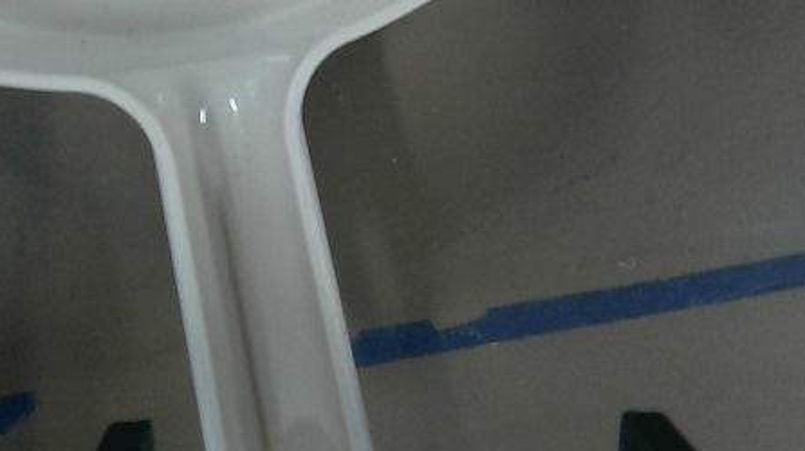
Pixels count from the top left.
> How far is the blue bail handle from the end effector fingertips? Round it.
I don't see a blue bail handle.
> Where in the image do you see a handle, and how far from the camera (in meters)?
(257, 305), 0.16 m
